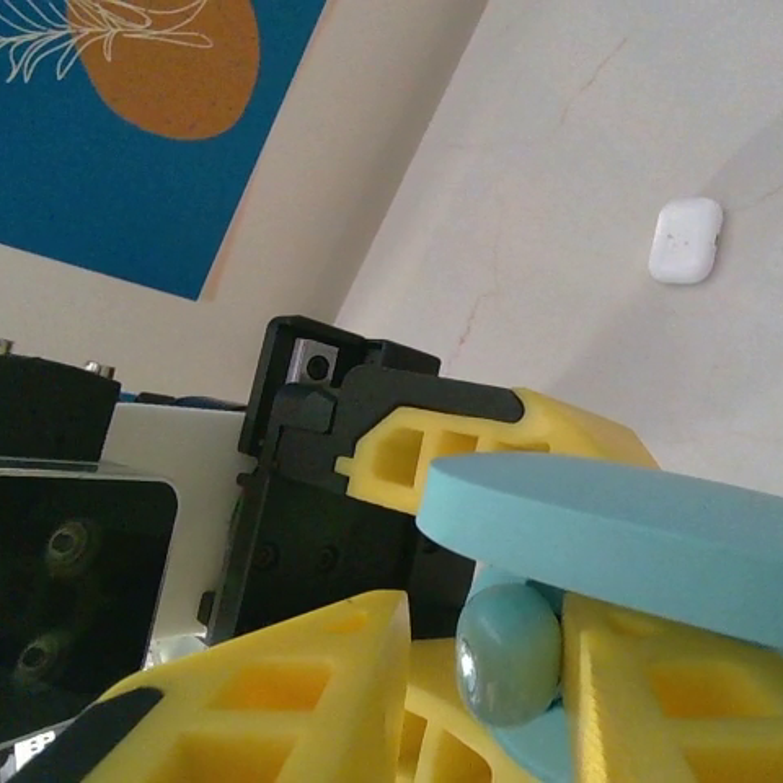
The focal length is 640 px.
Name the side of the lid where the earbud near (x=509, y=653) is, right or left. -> Left.
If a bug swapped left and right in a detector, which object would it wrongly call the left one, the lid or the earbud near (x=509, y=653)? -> The lid.
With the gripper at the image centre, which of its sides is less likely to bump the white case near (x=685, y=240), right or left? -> Left.
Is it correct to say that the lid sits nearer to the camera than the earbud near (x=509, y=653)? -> Yes.
